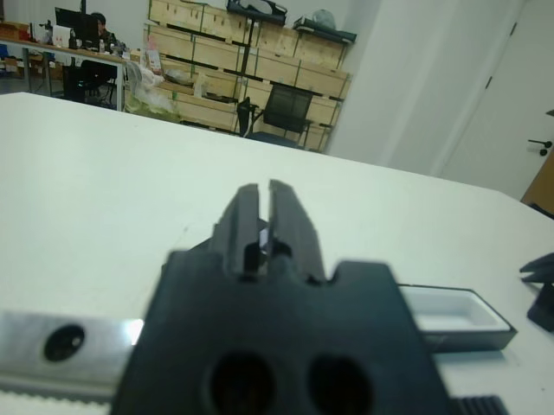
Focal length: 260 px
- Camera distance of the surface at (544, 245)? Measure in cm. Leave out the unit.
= 46
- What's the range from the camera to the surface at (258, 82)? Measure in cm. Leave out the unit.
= 275
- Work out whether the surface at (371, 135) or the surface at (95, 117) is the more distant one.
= surface at (371, 135)
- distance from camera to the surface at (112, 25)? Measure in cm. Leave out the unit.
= 310
